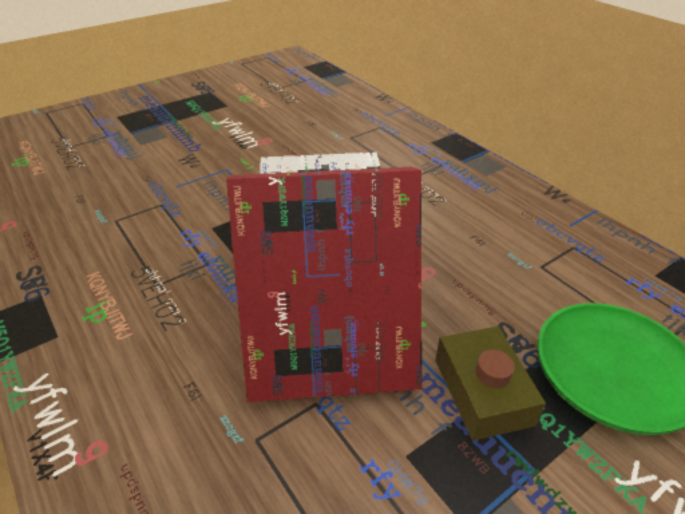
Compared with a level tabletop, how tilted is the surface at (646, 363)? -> 0 deg
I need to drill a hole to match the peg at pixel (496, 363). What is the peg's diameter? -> 1.2 in
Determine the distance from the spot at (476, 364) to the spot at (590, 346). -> 5.8 in
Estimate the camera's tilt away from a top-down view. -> 49 deg
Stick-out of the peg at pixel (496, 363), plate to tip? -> 0.6 in
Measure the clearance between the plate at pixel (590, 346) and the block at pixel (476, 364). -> 1.1 in
